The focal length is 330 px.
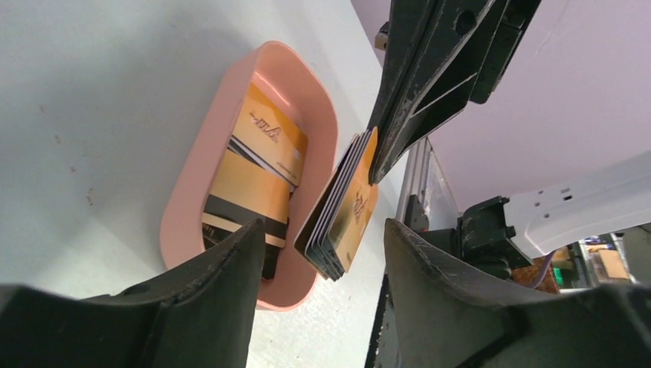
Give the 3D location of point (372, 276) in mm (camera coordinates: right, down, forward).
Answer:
(53, 105, 381)

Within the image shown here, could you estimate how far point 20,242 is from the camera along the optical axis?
0.442 feet

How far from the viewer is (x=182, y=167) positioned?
205mm

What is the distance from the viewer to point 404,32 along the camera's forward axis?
0.484ft

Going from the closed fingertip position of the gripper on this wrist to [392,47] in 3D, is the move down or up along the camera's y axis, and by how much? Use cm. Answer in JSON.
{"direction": "up", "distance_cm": 8.1}

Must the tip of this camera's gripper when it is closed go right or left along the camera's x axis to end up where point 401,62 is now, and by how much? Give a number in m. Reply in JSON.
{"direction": "right", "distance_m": 0.036}

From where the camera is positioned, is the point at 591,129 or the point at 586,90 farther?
the point at 591,129

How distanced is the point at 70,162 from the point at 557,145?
0.751m

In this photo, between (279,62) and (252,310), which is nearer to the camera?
(252,310)

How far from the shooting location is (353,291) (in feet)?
1.118

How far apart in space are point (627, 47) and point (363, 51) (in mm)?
404

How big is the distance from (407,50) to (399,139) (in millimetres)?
41

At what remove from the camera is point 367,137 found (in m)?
0.142

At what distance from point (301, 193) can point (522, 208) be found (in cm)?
27.1

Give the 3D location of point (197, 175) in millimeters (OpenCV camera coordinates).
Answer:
(-70, -5, 179)

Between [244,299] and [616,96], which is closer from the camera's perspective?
[244,299]

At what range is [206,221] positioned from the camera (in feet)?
0.652

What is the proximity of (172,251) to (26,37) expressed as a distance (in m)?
0.119

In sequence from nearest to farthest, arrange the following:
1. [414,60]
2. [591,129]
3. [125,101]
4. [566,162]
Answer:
[414,60] → [125,101] → [591,129] → [566,162]

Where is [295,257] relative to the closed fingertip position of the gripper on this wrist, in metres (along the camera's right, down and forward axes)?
(-0.022, 0.035, 0.092)

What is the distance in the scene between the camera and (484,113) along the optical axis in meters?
0.637

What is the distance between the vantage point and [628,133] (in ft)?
1.914

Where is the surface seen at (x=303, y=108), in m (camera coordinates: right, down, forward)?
(-0.021, -0.070, 0.301)

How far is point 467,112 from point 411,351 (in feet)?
2.066

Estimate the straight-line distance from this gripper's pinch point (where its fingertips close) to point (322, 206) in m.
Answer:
0.024

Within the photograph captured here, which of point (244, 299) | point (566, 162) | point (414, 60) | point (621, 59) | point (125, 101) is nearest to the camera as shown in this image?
point (244, 299)

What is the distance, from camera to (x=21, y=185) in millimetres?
139
